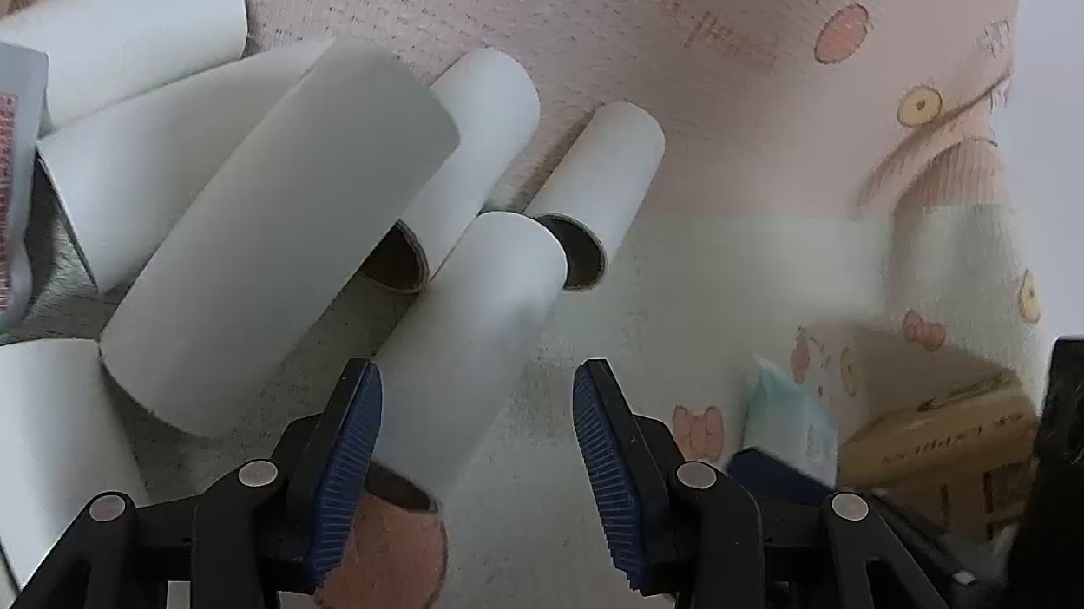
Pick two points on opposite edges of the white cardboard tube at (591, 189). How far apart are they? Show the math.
Actual size ≈ 4.1 cm
Edges: (556, 166), (634, 218)
Size in the image = √((634 − 556)² + (218 − 166)²) = 94 px
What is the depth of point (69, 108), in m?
0.10
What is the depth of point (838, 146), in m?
0.43
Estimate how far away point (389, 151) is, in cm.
12.1
